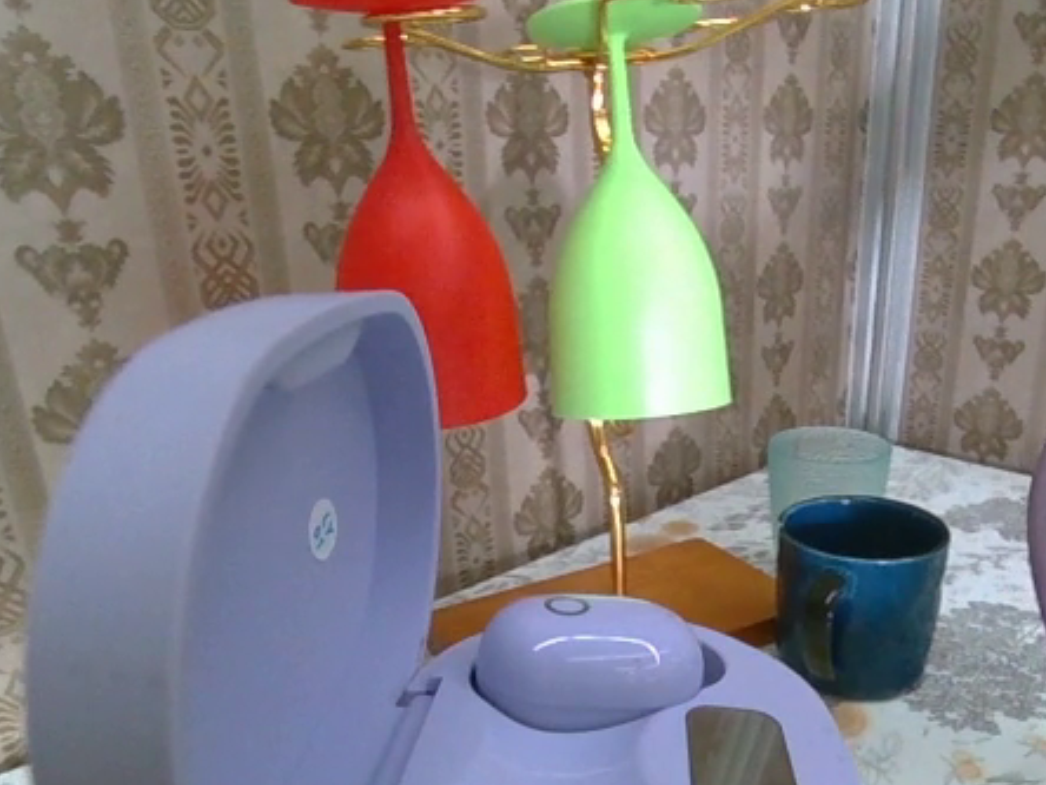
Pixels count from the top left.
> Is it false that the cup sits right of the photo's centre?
No
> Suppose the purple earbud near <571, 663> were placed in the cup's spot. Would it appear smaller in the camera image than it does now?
Yes
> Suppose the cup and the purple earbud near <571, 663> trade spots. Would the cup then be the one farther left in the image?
Yes
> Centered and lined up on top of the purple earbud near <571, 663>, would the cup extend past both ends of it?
Yes
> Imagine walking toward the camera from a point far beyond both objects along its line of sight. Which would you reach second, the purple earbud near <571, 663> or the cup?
The purple earbud
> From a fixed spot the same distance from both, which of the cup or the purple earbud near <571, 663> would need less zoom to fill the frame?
The cup
